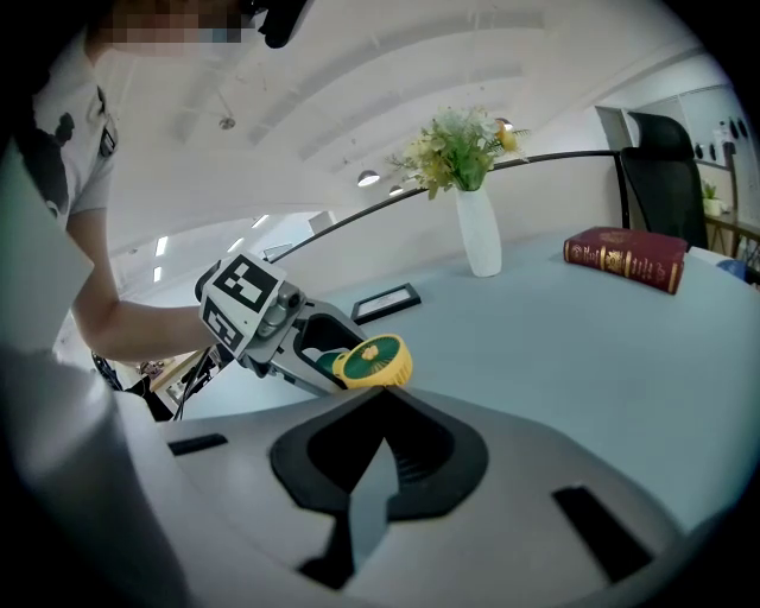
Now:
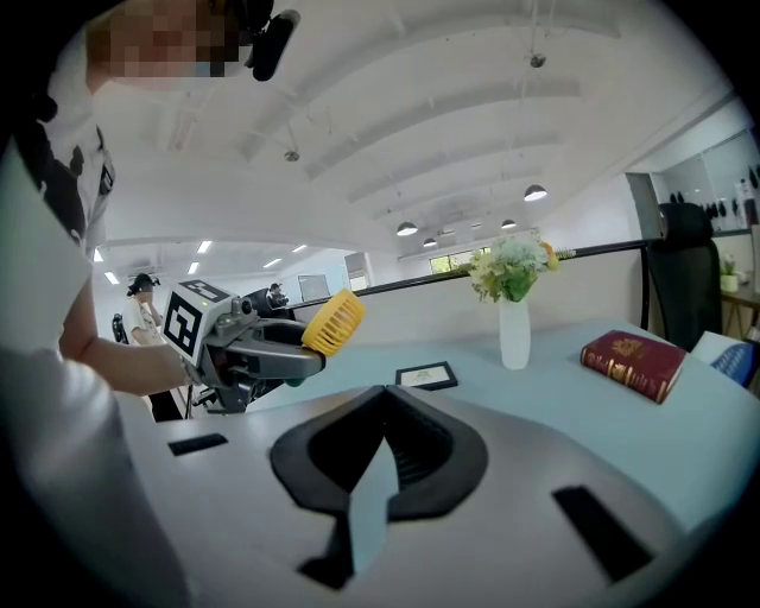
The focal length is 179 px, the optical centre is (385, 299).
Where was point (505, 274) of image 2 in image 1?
[446, 148]
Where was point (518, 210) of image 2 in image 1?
hidden
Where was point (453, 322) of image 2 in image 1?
[415, 246]
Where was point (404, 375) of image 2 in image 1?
[362, 306]
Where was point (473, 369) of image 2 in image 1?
[438, 285]
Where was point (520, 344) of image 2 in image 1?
[488, 244]
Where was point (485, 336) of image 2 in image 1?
[452, 255]
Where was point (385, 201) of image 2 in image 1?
[340, 152]
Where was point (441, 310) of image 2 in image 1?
[400, 235]
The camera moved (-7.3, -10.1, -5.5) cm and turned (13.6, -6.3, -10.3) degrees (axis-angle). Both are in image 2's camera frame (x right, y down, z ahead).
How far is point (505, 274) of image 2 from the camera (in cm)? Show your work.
Same point in image 1: (446, 148)
Lens distortion: too large to triangulate
Estimated depth ≈ 30.1 cm
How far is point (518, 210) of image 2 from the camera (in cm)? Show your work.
Same point in image 1: hidden, so can't triangulate
Estimated depth ≈ 447.6 cm
